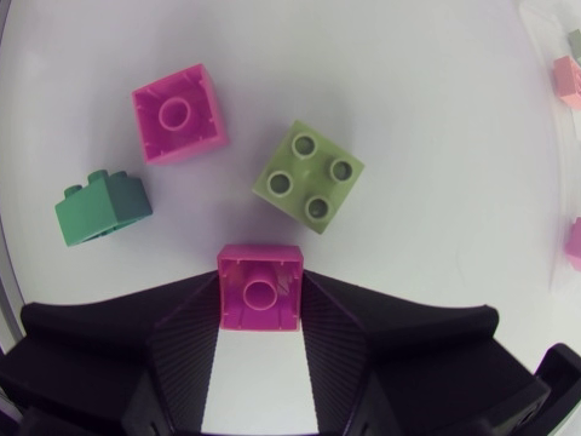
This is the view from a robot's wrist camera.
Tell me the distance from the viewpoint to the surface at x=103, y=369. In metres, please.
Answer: 0.033 metres
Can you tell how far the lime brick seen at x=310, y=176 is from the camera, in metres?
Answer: 0.099 metres
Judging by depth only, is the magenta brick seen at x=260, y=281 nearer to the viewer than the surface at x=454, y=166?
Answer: yes
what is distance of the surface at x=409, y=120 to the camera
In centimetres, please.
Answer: 11.7 centimetres
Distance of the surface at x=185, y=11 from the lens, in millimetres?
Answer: 104 millimetres
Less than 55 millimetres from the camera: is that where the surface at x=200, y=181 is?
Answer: no
